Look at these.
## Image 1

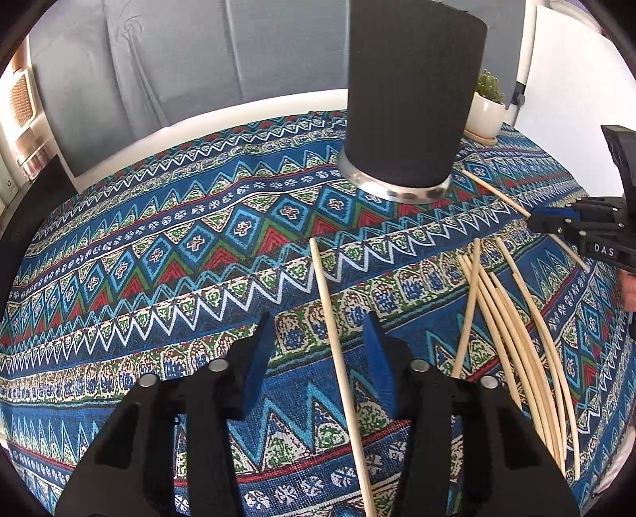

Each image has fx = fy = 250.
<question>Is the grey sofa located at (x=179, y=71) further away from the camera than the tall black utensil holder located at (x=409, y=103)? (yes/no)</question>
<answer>yes</answer>
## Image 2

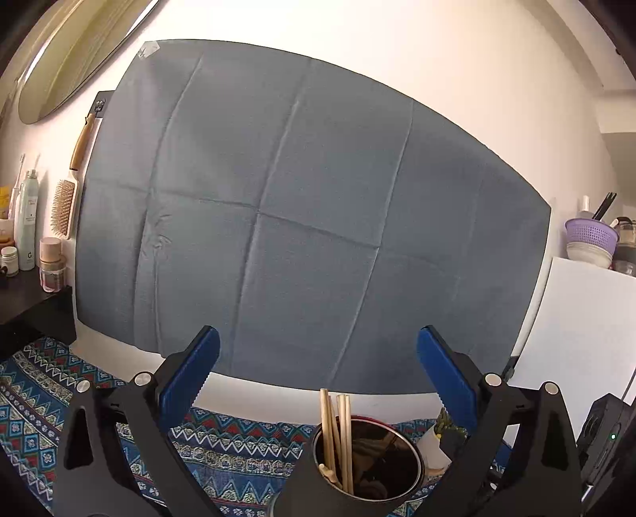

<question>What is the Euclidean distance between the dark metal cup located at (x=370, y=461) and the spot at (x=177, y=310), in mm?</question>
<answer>371</answer>
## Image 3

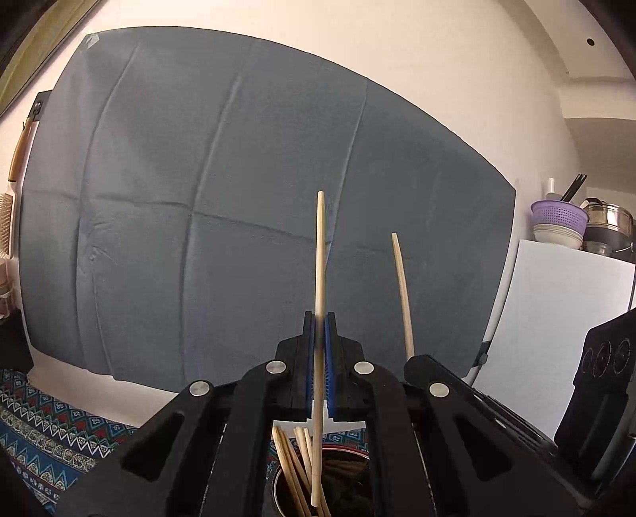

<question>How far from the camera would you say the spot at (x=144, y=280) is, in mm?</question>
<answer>284</answer>
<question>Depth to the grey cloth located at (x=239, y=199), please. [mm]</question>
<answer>315</answer>
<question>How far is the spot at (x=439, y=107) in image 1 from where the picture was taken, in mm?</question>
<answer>130</answer>
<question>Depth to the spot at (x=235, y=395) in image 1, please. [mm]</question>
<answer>67</answer>
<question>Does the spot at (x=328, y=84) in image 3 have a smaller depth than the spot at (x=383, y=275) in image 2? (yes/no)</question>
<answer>yes</answer>
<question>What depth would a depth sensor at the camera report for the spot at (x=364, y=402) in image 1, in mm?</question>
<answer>103</answer>
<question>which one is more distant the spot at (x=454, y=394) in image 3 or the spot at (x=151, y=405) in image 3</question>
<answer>spot at (x=151, y=405) in image 3</answer>
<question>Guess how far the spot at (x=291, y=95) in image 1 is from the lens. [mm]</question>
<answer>372</answer>
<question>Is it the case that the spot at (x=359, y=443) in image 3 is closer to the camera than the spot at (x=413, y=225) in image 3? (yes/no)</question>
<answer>yes</answer>
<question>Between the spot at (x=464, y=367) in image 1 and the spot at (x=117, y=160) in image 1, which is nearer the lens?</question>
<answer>spot at (x=464, y=367) in image 1</answer>
